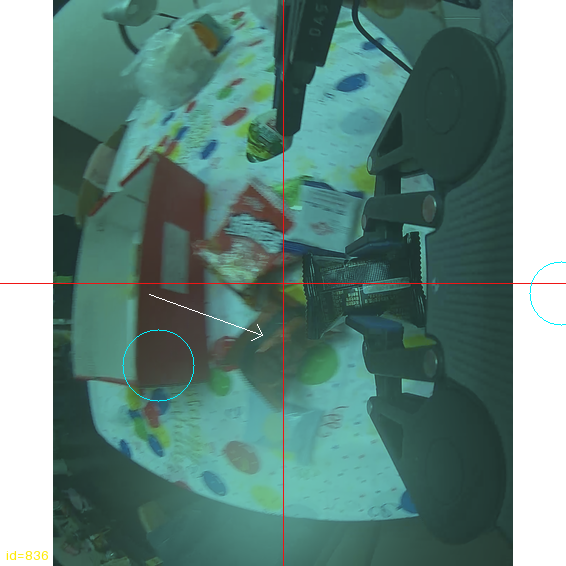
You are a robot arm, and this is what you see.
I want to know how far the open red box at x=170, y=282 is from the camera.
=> 10.6 inches.
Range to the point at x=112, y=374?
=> 13.7 inches.
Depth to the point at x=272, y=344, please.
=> 8.3 inches.
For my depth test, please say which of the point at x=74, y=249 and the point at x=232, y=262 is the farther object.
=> The point at x=74, y=249.
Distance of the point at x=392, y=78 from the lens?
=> 10.3 inches.
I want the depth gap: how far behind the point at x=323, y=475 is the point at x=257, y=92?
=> 6.2 inches.
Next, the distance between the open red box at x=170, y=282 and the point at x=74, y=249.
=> 77.2 inches.
